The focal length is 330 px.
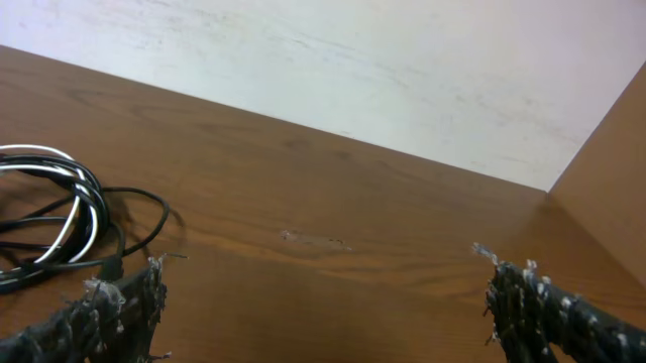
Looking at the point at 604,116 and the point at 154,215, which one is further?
the point at 604,116

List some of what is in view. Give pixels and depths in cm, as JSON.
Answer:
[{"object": "pale wall", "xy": [353, 71], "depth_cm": 56.6}]

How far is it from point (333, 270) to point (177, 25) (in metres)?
0.469

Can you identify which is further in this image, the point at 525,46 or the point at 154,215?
the point at 525,46

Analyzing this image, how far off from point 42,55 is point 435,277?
0.696m

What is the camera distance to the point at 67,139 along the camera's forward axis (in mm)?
384

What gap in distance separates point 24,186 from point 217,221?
181 millimetres

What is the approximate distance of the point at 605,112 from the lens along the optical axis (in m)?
0.597

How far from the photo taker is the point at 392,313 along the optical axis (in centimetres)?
31.0

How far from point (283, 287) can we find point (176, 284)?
0.091 m

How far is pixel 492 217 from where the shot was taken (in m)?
0.529

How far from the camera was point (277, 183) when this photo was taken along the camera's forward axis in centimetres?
43.6

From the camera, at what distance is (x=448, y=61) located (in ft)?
1.820

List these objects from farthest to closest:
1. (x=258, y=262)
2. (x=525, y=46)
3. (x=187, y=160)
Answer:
1. (x=525, y=46)
2. (x=187, y=160)
3. (x=258, y=262)

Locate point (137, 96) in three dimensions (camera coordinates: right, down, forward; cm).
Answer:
(-29.3, -13.4, 52.3)

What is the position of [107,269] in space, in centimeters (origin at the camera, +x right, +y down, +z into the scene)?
(-17.0, 7.2, 25.9)

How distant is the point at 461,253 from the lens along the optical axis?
0.422 m

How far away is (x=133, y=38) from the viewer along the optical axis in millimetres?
544
